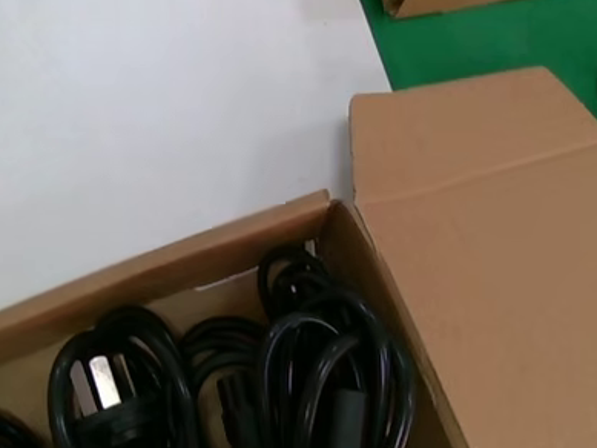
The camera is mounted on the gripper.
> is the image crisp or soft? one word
Soft
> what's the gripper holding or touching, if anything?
The photo doesn't show the gripper, so I can't tell if it's holding or touching anything.
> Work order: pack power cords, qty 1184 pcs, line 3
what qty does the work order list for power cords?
The work order lists 1184 pcs.
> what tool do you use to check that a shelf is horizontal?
A spirit level
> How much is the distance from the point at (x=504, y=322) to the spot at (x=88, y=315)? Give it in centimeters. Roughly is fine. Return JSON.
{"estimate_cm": 16}
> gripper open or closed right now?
Can't tell, no gripper fingers or jaws are visible in this photo.
